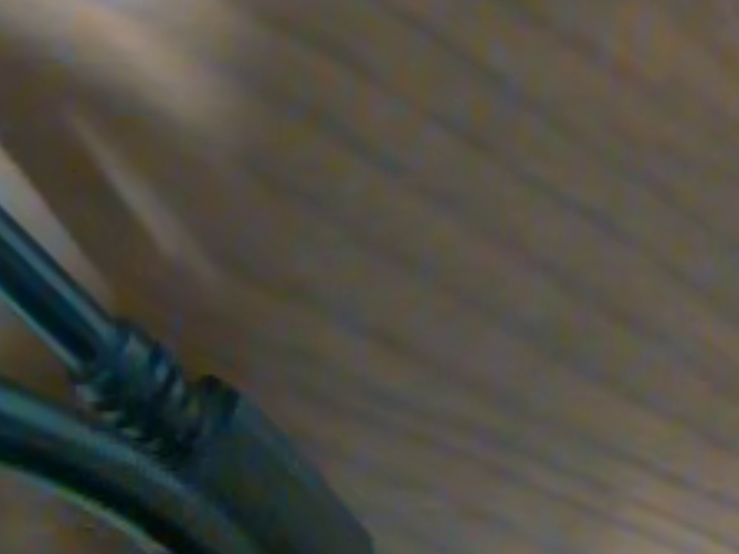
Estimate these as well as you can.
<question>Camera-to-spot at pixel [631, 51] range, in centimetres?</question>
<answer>about 9.7 centimetres</answer>
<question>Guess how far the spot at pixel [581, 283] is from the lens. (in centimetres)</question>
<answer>about 9.9 centimetres</answer>
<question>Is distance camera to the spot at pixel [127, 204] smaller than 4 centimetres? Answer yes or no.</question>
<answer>no</answer>
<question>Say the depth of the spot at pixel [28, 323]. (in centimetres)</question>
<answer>about 8.0 centimetres</answer>
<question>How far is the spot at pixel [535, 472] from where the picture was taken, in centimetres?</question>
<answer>about 10.1 centimetres</answer>
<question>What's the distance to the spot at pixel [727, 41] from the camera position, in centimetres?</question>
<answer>about 10.0 centimetres</answer>
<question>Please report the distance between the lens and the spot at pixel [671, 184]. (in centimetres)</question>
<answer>about 10.1 centimetres</answer>
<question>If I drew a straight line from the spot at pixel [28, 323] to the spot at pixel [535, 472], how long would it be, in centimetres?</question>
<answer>about 4.9 centimetres</answer>
